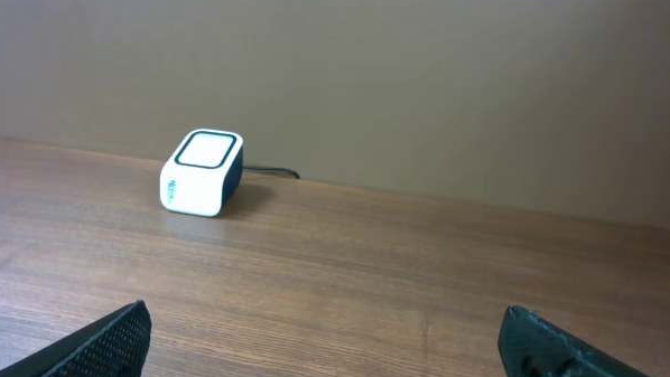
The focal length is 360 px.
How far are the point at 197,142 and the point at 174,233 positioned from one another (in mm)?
147

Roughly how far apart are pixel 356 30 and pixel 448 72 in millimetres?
147

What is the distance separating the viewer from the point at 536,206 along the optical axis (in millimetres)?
606

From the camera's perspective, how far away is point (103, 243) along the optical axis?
42.1 centimetres

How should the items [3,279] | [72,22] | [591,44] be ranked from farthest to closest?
[72,22] > [591,44] > [3,279]

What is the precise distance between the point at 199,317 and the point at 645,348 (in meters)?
0.431

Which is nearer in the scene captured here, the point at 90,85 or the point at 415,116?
the point at 415,116

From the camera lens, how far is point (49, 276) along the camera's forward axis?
0.362m

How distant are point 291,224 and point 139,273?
0.197 metres

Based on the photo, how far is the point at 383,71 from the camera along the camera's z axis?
546 millimetres

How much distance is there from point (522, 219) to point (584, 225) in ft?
0.329

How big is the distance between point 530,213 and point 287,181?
1.341ft

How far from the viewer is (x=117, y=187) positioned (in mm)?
551

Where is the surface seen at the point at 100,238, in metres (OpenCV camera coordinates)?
(-0.284, 0.061, 0.429)

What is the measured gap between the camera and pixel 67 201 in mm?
497

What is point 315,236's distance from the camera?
18.93 inches

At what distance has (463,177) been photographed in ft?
1.974

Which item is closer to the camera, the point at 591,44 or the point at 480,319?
the point at 480,319

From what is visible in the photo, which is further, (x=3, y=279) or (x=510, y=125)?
(x=510, y=125)

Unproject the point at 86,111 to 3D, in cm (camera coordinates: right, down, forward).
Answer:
(-44.8, -14.0, 63.9)

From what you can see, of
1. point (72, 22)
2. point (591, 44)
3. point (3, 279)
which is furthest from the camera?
point (72, 22)

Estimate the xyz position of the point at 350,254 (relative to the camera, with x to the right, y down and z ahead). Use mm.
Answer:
(18, 82, 451)

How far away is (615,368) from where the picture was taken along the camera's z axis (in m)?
0.064
